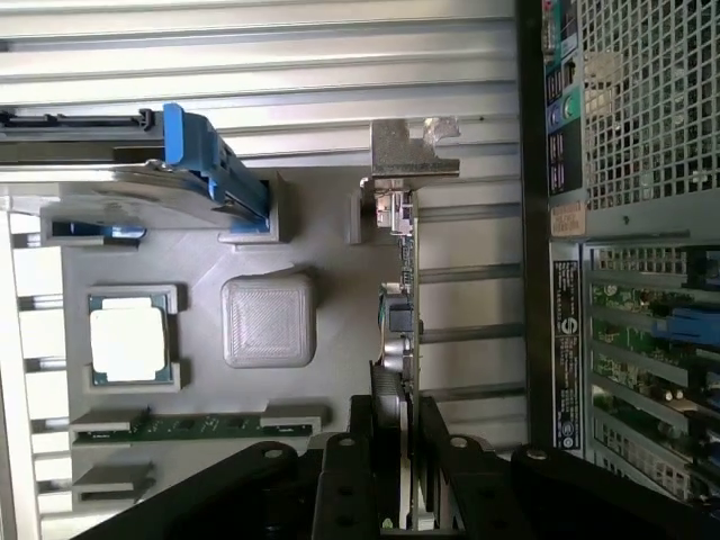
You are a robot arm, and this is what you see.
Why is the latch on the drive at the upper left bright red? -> It's blue, not red
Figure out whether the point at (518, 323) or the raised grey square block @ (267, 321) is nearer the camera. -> raised grey square block @ (267, 321)
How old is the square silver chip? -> I can't tell its age from a photo.
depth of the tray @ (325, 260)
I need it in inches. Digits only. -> 11
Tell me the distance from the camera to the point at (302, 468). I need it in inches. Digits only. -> 4
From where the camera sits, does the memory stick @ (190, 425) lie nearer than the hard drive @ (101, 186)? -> No
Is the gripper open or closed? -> Closed on something
